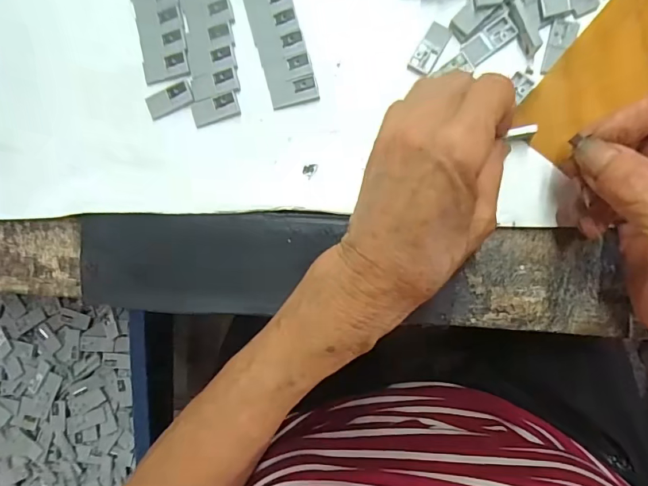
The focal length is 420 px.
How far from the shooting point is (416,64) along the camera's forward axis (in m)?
0.235

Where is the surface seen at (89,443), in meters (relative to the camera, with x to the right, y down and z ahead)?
(-0.223, 0.192, 0.403)

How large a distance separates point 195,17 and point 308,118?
0.089 metres

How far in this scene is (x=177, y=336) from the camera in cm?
37.7

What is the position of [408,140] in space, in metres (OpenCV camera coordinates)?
(0.034, -0.041, 0.170)

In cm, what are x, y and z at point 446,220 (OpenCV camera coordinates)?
(5.0, -0.9, 17.2)

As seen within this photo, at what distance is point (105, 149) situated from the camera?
0.253 metres

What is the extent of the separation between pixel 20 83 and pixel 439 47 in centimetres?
25.4

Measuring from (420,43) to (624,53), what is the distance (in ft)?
0.344

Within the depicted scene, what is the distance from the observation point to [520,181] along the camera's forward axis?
229mm

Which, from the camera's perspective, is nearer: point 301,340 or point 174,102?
point 301,340

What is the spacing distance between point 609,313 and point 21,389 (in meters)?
0.479

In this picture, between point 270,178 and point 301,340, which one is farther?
point 270,178

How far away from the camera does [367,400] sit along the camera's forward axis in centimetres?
30.3

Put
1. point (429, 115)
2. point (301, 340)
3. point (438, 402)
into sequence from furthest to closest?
point (438, 402)
point (301, 340)
point (429, 115)

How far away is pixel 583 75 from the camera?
220mm

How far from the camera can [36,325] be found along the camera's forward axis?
1.306ft

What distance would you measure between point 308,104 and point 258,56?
0.040m

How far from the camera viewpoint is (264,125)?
0.805ft

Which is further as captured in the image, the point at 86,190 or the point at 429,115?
the point at 86,190

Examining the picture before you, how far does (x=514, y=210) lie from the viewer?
0.752ft

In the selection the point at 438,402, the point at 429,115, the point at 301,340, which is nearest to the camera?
the point at 429,115
